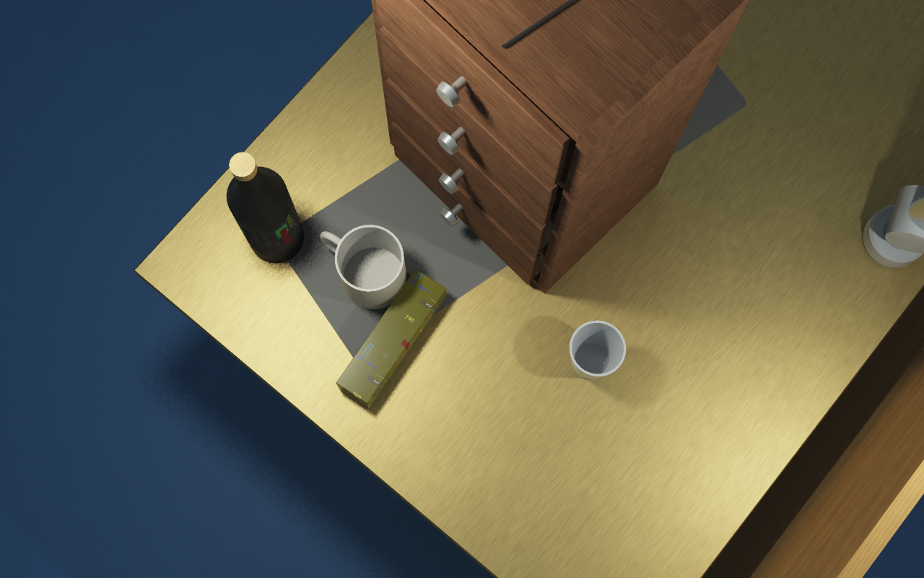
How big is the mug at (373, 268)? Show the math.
Actual size: about 11.3 cm
Edge pixels: (355, 228), (389, 304)
Size in pixels = sqrt((389 - 355)^2 + (304 - 228)^2) = 83 px
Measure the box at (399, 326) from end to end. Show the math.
Actual size: about 18.8 cm
Edge pixels: (352, 396), (431, 280)
Size in pixels = sqrt((431 - 352)^2 + (396 - 280)^2) = 140 px
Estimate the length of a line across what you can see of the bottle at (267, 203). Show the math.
Actual size: about 7.3 cm
Edge pixels: (235, 220), (288, 193)
Size in pixels = sqrt((288 - 235)^2 + (220 - 193)^2) = 59 px
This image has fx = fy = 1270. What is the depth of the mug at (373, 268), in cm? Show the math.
Distance = focal length * actual size / size in pixels = 1270 * 11.3 / 83 = 172.9 cm
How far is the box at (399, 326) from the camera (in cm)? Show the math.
Distance = focal length * actual size / size in pixels = 1270 * 18.8 / 140 = 170.5 cm
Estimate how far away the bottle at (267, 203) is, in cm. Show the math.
Distance = focal length * actual size / size in pixels = 1270 * 7.3 / 59 = 157.1 cm
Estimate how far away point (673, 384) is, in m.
1.718
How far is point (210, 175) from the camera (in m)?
2.424
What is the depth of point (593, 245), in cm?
175.6
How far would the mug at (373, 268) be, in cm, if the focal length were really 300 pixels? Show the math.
Distance = focal length * actual size / size in pixels = 300 * 11.3 / 83 = 40.8 cm
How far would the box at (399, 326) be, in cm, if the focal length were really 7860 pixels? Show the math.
Distance = focal length * actual size / size in pixels = 7860 * 18.8 / 140 = 1055.5 cm
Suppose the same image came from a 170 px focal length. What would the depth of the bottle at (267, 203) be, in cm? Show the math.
Distance = focal length * actual size / size in pixels = 170 * 7.3 / 59 = 21.0 cm
